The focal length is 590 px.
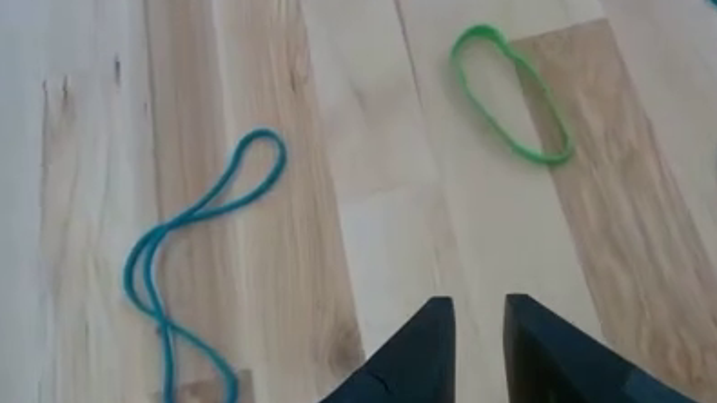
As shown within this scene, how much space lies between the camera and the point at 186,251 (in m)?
0.252

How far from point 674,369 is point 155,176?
0.735ft

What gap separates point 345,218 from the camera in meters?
0.242

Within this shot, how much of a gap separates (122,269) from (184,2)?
0.138 m

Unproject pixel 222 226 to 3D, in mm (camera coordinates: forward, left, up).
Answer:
(253, 56, -10)

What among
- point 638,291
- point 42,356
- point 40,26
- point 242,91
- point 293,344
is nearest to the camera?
point 638,291

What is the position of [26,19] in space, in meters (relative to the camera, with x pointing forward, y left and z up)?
(0.325, 0.169, 0.093)

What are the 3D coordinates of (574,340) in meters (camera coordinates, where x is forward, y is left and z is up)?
(0.081, -0.031, -0.020)

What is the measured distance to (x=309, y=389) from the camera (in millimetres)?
218

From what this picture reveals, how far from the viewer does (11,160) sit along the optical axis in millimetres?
291

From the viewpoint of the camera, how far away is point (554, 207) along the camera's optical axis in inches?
8.81

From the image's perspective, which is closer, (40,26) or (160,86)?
(160,86)

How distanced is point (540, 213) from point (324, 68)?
0.119 metres

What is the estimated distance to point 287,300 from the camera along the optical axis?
9.20 inches

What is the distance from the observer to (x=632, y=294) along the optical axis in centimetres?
20.4

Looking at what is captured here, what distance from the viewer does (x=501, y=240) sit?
22.4 cm

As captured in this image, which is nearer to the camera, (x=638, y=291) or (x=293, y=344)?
(x=638, y=291)

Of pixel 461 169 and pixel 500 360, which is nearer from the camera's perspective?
pixel 500 360

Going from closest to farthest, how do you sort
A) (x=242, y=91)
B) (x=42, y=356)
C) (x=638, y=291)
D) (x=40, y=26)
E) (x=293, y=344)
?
1. (x=638, y=291)
2. (x=293, y=344)
3. (x=42, y=356)
4. (x=242, y=91)
5. (x=40, y=26)

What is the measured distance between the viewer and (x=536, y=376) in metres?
0.081

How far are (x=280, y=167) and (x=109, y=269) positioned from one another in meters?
0.082

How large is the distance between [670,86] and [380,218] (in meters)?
0.133

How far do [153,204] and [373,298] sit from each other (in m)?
0.107
